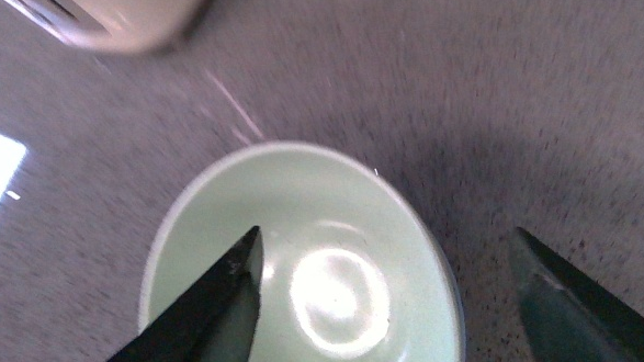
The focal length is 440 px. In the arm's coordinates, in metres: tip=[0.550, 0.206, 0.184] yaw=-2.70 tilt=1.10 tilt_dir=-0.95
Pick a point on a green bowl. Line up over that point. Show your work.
Green bowl: at (361, 318)
Spot straight below the gripper: (449, 327)
Offset right in the picture ≈ -0.038 m
Offset up in the picture ≈ 0.001 m
Picture right, in the arm's axes = (cos(yaw), sin(yaw)) = (cos(-2.70), sin(-2.70)) = (-0.904, -0.427)
Picture up, in the arm's axes = (-sin(yaw), cos(yaw)) = (0.427, -0.904)
Move = offset right × picture right + offset up × picture up = -0.038 × (-0.904, -0.427) + 0.001 × (0.427, -0.904) = (0.035, 0.015) m
Target = tip + move = (0.550, 0.206) + (0.035, 0.015) = (0.585, 0.221) m
Distance to move = √(0.035² + 0.015²) = 0.038 m
Lined up to begin with (within 0.02 m)? 0.038 ≥ 0.02, so no
